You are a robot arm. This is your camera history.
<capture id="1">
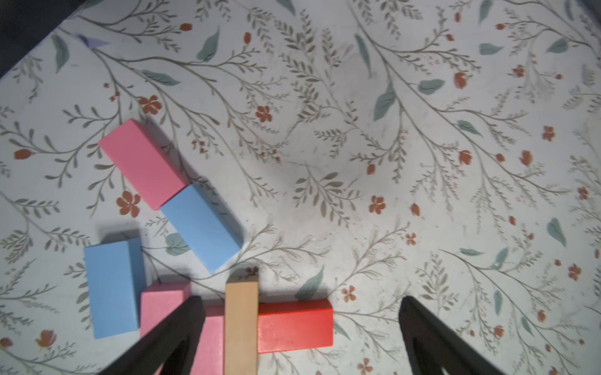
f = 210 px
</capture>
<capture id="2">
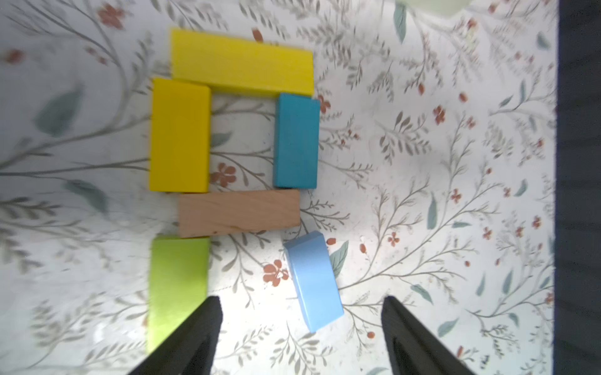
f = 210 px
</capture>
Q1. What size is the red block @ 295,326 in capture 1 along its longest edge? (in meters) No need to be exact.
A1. about 0.06 meters

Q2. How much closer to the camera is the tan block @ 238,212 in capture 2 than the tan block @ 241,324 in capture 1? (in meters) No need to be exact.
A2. 0.03 meters

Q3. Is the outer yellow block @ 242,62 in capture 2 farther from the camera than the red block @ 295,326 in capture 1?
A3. nope

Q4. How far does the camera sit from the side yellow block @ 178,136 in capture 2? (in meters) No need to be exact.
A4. about 0.12 meters

